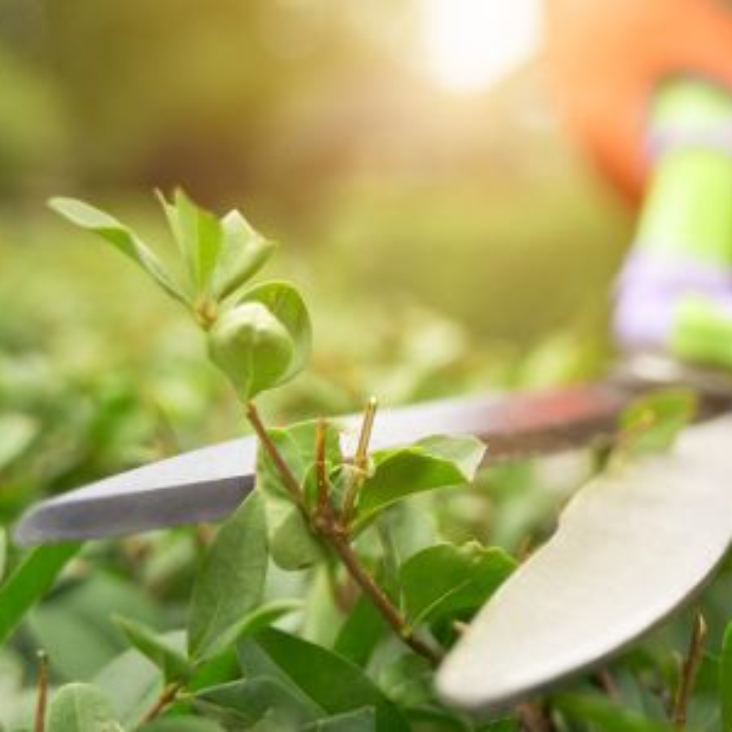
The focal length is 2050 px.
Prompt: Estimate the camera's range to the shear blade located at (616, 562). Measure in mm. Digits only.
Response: 491

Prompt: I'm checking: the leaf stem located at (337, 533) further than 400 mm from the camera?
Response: Yep

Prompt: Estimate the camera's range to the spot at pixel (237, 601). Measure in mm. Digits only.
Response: 493

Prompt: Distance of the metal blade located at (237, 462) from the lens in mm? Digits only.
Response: 502

